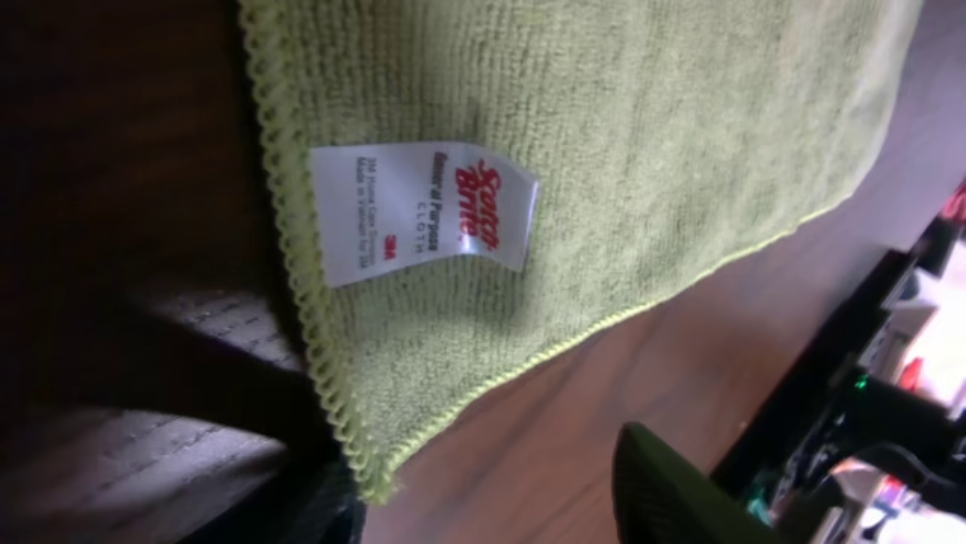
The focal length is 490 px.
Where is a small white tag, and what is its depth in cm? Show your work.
Position in the image: (424, 201)
Endpoints: (420, 142), (431, 260)
Apparent size = √((431 − 420)² + (260 − 142)²) = 119 px
True size ≈ 2.1 cm
Depth = focal length × true size ÷ apparent size = 490 × 2.1 ÷ 119 = 8.6 cm
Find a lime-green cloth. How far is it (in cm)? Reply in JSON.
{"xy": [689, 112], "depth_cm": 12.8}
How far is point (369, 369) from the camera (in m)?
0.09
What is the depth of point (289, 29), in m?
0.06
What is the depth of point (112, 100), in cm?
5.4
